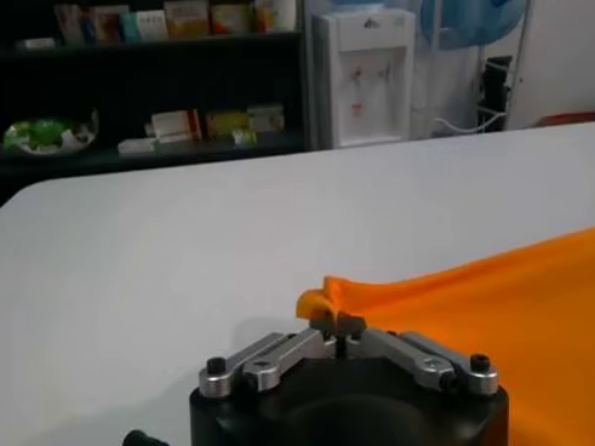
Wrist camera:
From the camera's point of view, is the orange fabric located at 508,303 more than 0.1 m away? yes
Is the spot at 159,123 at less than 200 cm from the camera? yes
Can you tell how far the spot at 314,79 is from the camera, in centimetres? About 151.6 cm.
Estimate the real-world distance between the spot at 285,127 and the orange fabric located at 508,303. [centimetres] Straight line: 150.2 cm.
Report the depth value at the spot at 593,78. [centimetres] Close to 185.6 cm.
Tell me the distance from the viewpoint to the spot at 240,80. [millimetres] Approximately 1629 mm.
